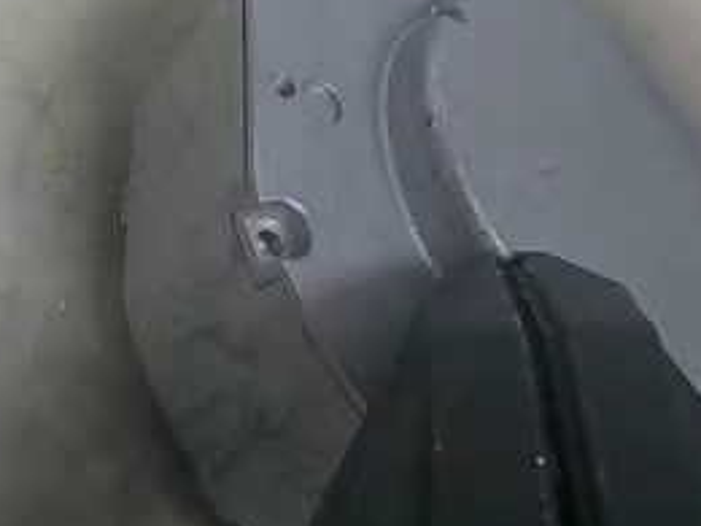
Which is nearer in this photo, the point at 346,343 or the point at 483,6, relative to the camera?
the point at 346,343

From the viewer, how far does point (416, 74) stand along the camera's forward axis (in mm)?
119

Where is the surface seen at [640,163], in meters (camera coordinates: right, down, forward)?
(0.039, -0.013, 0.141)

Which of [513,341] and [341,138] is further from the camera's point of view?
[341,138]

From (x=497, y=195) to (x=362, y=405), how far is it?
0.032m

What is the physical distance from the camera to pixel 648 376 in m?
0.072

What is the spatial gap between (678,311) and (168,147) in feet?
0.208

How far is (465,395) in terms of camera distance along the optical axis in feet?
0.237

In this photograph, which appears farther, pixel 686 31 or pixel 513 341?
pixel 686 31

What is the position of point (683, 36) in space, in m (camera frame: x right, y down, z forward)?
(0.089, -0.061, 0.277)

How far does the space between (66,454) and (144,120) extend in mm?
39

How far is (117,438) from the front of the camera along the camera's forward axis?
11.6 cm

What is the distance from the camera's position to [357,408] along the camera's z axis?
0.093m

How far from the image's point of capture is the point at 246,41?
11.1cm

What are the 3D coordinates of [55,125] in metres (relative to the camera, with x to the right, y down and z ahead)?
(-0.036, -0.017, 0.133)

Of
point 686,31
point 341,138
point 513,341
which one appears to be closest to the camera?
point 513,341

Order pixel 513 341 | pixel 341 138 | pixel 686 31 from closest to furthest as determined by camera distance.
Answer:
pixel 513 341
pixel 341 138
pixel 686 31

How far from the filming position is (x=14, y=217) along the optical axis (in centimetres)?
12.2

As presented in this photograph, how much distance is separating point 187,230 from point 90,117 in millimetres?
37

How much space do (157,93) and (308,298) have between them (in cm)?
4.1

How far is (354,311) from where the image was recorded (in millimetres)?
97

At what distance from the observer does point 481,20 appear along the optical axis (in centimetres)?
13.1

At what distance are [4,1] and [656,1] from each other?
191mm
